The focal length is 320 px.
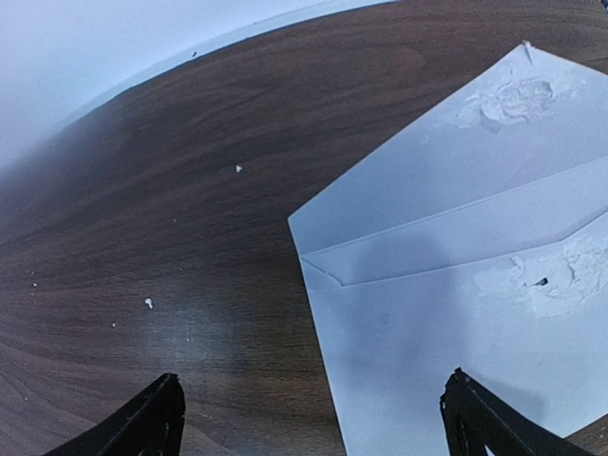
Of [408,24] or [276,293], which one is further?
[408,24]

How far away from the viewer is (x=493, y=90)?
132 mm

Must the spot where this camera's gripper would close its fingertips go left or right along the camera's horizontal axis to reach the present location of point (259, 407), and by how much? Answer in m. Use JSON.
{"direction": "left", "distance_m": 0.023}

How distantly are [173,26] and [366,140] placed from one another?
17.2cm

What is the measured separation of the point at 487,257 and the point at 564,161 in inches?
2.50

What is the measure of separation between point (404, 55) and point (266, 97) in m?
0.08

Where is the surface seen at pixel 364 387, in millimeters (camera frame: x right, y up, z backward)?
(22, -64, -116)

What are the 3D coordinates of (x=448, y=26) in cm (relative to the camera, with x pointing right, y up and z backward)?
(8.1, 11.6, -15.0)

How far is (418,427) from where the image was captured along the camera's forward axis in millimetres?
106

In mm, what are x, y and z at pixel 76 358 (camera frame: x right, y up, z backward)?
(-151, -86, -160)

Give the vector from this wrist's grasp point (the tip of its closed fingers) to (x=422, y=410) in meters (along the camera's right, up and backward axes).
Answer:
(0.043, -0.018, -0.016)

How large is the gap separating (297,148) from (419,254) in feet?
0.25

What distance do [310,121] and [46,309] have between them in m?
0.23

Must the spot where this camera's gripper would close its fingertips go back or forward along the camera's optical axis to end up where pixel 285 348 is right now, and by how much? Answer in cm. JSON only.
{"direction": "forward", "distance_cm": 3.8}

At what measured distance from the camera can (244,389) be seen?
0.13 m

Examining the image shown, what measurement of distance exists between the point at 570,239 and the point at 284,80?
0.538 feet

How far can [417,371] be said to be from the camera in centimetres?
11.3

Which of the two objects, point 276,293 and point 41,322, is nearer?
point 276,293

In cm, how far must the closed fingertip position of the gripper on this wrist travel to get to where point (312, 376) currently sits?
3.3

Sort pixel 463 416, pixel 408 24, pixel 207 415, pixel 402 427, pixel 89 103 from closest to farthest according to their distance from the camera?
pixel 463 416 → pixel 402 427 → pixel 207 415 → pixel 408 24 → pixel 89 103

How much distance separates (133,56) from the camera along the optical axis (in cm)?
20.8

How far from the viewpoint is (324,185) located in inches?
5.68

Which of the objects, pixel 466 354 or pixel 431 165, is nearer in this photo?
pixel 466 354

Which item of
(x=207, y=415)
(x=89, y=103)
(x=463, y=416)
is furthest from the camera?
(x=89, y=103)

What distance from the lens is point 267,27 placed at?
18.7 cm

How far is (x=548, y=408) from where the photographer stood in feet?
0.30

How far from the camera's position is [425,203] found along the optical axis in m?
0.13
